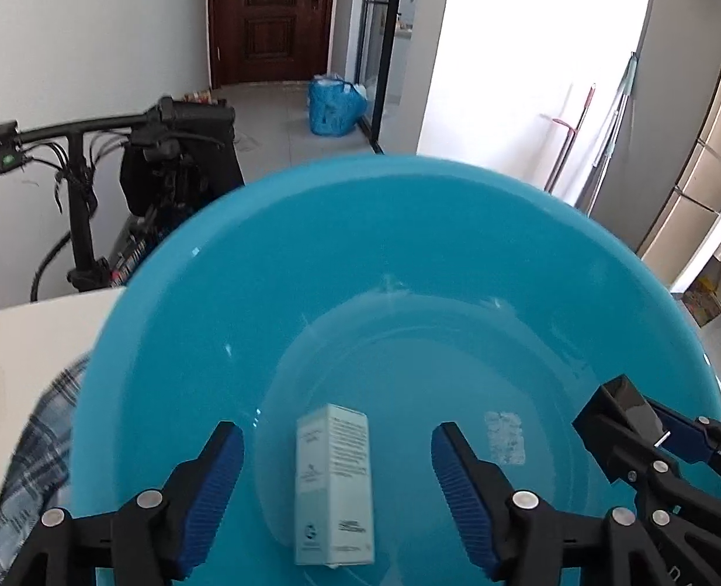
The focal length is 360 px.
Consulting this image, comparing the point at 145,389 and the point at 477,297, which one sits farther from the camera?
the point at 477,297

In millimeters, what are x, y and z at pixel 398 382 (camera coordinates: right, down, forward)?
(24, 55, 219)

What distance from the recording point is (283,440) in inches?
7.08

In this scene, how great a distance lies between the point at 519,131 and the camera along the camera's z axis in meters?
1.281

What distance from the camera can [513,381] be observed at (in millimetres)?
229

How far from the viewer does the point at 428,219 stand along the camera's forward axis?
234 mm

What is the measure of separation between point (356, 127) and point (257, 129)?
0.709 meters

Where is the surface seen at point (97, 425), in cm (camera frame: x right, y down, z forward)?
(-8.7, 4.2, 8.9)

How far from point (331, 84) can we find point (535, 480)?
8.133ft

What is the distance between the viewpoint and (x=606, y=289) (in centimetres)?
20.9

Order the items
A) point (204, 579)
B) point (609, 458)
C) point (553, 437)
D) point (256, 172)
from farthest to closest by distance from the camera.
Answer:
point (256, 172)
point (553, 437)
point (609, 458)
point (204, 579)

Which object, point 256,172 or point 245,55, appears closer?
point 256,172

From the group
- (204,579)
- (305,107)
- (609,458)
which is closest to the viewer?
(204,579)

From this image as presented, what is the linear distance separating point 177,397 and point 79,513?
65mm

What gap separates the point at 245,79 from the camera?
3.170m

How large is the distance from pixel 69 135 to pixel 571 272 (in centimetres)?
59.0

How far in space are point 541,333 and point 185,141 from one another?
1.638 ft

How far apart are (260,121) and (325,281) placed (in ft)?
8.730

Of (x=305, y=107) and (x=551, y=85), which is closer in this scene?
(x=551, y=85)

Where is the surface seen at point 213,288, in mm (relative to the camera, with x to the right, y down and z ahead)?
(-68, -3, 157)

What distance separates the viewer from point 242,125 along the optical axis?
92.99 inches

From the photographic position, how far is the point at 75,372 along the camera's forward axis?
182 millimetres

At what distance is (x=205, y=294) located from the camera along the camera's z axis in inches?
5.99
